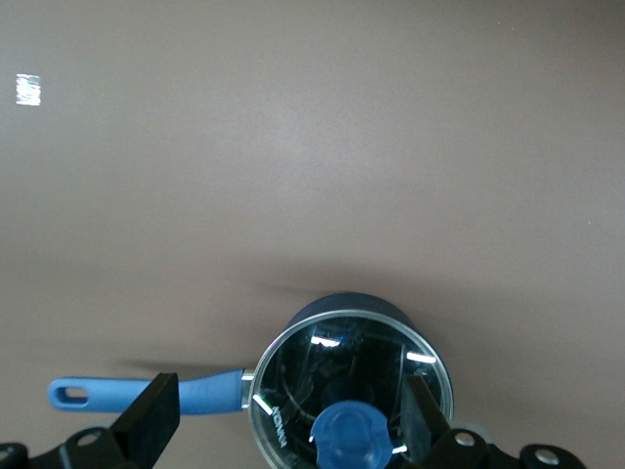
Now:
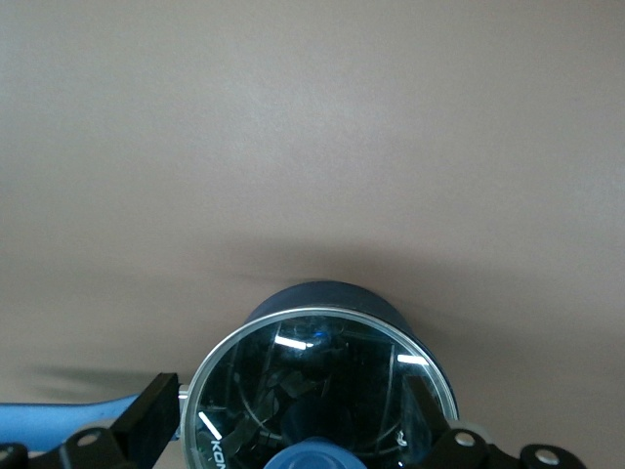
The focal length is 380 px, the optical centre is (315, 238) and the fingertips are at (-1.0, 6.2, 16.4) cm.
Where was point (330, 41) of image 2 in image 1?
[355, 111]
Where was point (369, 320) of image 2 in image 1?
[389, 321]
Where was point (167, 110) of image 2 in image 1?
[230, 161]
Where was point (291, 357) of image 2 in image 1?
[328, 347]
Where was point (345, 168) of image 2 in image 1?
[366, 206]
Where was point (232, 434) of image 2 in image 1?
[283, 409]
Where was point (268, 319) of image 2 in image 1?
[312, 320]
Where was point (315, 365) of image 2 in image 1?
[344, 354]
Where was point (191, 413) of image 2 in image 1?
[256, 390]
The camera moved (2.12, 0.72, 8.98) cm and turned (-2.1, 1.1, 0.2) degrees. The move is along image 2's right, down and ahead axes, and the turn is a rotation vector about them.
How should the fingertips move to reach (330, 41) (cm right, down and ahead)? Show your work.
Match in image 1: (355, 111)
Lens distortion: small
Without the rotation = (355, 111) rotated by (2.1, -1.1, -0.2) degrees = (348, 95)
Shift in y = 95 − 41 = 54 px
Pixels from centre = 95 − 238 = -143 px
Depth = (focal length × move down − pixels from centre × move ahead) ÷ shift = (380 × 0.72 − (-143) × 8.98) ÷ 54 = (273.6 − (-1284.14)) ÷ 54 = 1557.74 ÷ 54 = 28.8 cm
Right of the camera = (x − centre x) × depth ÷ focal length = (330 − 315) × 28.8 ÷ 380 = 1.1 cm
Down from the camera = (y − centre y) × depth ÷ focal length = (41 − 238) × 28.8 ÷ 380 = -14.9 cm
From the fingertips = (right, down, depth) − fingertips = (1.1, -14.9, 28.8) − (-1.0, 6.2, 16.4) = (2.1, -21.1, 12.4) cm
If I closed now, would that point be between the fingertips? no
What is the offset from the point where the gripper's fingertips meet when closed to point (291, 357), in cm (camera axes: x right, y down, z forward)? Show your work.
Match in image 1: (328, 347)
Lens distortion: small
Without the rotation = (328, 347) rotated by (2.1, -1.1, -0.2) degrees = (321, 332)
Shift in x = 321 − 291 = 30 px
Pixels from centre = 321 − 315 = 6 px
Depth = (focal length × move right − pixels from centre × move ahead) ÷ shift = (380 × 2.12 − 6 × 8.98) ÷ 30 = (805.6 − 53.88) ÷ 30 = 751.72 ÷ 30 = 25.1 cm
Right of the camera = (x − centre x) × depth ÷ focal length = (291 − 315) × 25.1 ÷ 380 = -1.6 cm
Down from the camera = (y − centre y) × depth ÷ focal length = (357 − 238) × 25.1 ÷ 380 = 7.9 cm
From the fingertips = (right, down, depth) − fingertips = (-1.6, 7.9, 25.1) − (-1.0, 6.2, 16.4) = (-0.6, 1.7, 8.7) cm
If I closed now, would that point be between the fingertips? no
